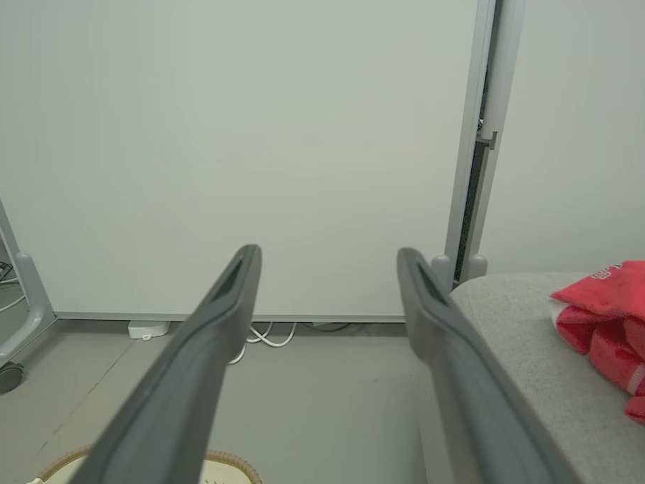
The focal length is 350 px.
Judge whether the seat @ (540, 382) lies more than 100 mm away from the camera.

yes

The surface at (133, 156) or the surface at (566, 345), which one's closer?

surface at (566, 345)

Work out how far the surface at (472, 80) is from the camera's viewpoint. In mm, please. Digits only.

604

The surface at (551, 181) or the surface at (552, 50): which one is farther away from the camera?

surface at (551, 181)

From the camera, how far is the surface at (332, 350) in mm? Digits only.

839

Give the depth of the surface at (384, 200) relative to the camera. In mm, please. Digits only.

705

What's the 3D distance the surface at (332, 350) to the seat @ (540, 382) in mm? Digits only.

583

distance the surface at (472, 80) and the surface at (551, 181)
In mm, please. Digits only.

261

